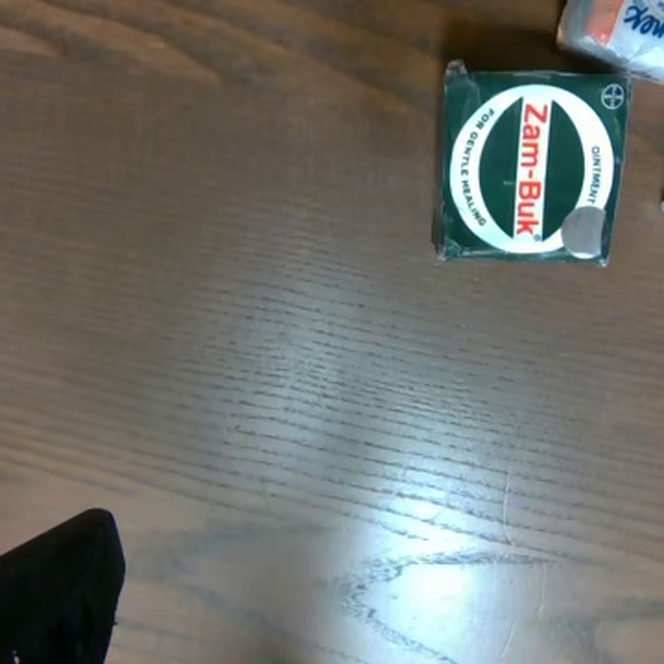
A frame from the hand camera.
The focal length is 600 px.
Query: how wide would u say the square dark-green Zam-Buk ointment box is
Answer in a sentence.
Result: Width-wise, the square dark-green Zam-Buk ointment box comes in at 2.3 in.
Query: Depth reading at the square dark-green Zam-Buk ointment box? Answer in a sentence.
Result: From the viewpoint of this photo, the square dark-green Zam-Buk ointment box is 7.9 in away.
